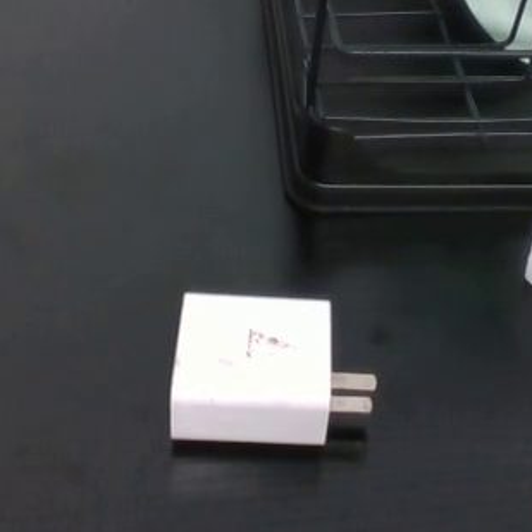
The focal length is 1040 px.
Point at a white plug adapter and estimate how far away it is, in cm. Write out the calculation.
Position in the image: (255, 379)
Edge pixels: (175, 366), (373, 376)
Size in pixels = √((373 - 175)² + (376 - 366)²) = 198 px
True size ≈ 6.8 cm
Depth = focal length × true size / size in pixels = 1040 × 6.8 / 198 = 35.7 cm
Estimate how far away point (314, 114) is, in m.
0.44
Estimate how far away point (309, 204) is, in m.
0.45
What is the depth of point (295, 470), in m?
0.35
